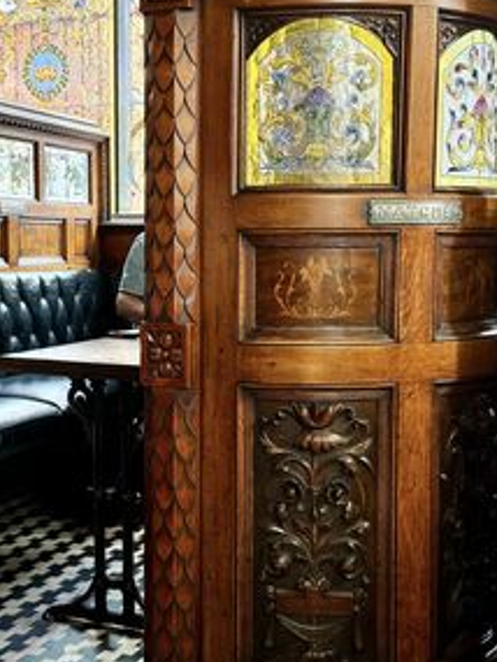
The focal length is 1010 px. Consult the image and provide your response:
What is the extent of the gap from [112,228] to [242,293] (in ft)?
14.4

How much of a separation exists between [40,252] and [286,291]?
3.82 metres

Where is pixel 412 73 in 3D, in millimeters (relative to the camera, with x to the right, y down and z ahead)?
(318, -504, 1996)

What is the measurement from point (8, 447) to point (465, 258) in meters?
2.46

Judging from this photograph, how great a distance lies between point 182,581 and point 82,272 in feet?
13.1

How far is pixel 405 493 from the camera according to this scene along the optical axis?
6.80 ft

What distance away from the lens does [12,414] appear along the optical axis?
414 centimetres

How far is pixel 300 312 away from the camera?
6.57ft

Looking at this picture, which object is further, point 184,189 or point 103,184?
point 103,184

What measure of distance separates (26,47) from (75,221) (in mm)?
1759

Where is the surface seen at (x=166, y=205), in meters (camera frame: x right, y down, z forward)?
(-0.17, -0.25, 2.00)

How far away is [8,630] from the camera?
126 inches

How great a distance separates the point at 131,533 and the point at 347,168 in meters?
1.66

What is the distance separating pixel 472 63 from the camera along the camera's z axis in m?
2.11

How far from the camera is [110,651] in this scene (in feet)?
10.0

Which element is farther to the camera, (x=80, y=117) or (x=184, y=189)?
(x=80, y=117)

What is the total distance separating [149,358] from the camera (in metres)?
2.04

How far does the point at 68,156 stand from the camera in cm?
596

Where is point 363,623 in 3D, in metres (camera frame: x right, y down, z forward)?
(0.24, 0.60, 2.10)

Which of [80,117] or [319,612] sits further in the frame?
[80,117]

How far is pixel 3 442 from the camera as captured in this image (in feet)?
13.1
